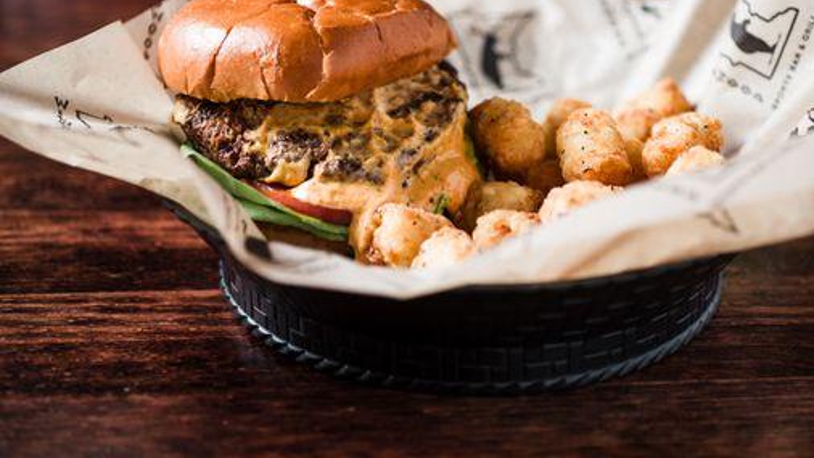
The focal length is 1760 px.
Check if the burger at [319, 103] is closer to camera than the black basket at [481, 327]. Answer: no
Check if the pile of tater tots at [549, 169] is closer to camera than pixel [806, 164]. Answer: no
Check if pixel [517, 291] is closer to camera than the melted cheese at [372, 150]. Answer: yes
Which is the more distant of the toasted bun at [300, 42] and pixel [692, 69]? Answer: pixel [692, 69]
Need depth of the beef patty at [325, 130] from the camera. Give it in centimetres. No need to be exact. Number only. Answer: 67
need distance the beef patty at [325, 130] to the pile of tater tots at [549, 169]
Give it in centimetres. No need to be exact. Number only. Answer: 10
